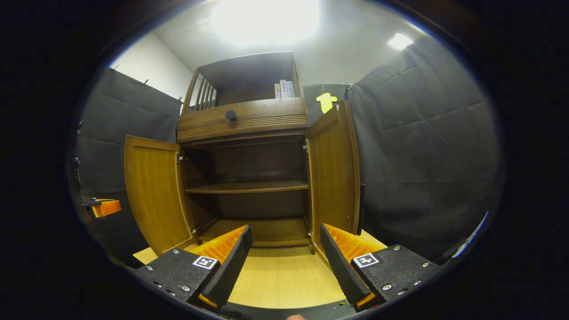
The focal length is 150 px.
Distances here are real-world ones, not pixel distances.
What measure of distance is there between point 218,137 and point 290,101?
284 mm

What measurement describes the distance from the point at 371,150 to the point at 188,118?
3.338 feet

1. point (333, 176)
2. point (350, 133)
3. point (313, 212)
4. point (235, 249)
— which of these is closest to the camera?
point (235, 249)

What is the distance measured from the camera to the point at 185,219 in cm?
39.7

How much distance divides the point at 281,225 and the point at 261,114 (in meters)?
0.57

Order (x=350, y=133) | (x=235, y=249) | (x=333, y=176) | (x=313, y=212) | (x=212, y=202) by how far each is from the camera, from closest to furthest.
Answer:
(x=235, y=249) < (x=350, y=133) < (x=333, y=176) < (x=313, y=212) < (x=212, y=202)

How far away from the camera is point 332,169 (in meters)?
0.30

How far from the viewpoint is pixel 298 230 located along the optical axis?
572mm

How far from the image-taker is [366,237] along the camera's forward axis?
1.678ft

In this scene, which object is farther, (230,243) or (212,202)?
(212,202)

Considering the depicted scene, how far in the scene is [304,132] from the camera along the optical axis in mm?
463

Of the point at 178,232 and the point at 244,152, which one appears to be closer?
the point at 178,232

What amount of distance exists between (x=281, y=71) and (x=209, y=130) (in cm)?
53.0

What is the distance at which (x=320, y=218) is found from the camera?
1.287 feet

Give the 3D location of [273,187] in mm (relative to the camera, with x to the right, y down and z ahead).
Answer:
(-41, 92, 466)

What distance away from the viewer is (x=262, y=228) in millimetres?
603

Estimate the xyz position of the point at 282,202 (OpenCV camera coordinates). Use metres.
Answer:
(-0.014, 0.238, 0.749)

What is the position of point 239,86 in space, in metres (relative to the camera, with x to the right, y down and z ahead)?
(-0.275, -0.526, 0.712)

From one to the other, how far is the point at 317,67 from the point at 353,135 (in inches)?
53.99

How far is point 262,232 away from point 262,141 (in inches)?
17.88

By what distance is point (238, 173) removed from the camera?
718 mm

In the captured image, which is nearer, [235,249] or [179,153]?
[235,249]

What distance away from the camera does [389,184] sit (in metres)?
0.67
